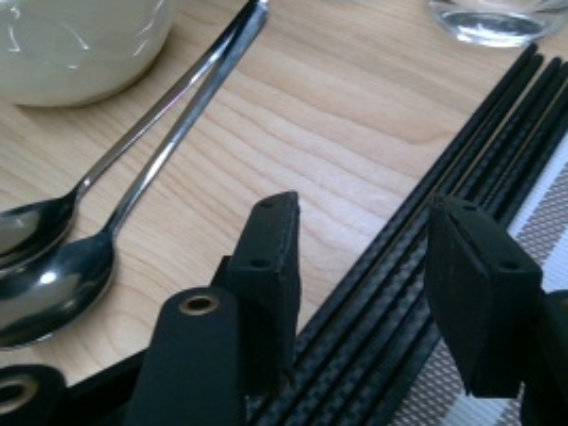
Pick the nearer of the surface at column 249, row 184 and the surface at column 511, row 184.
The surface at column 511, row 184 is the nearer one.
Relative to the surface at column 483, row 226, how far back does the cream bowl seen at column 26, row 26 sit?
Just about 7.7 cm.
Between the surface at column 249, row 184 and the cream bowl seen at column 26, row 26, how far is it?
Somewhere around 9.1 cm.
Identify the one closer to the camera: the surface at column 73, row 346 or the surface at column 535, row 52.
The surface at column 73, row 346 is the nearer one.
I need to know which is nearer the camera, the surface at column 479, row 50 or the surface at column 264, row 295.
The surface at column 264, row 295 is nearer.
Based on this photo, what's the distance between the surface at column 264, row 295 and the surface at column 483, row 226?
Roughly 4.4 cm in a straight line.
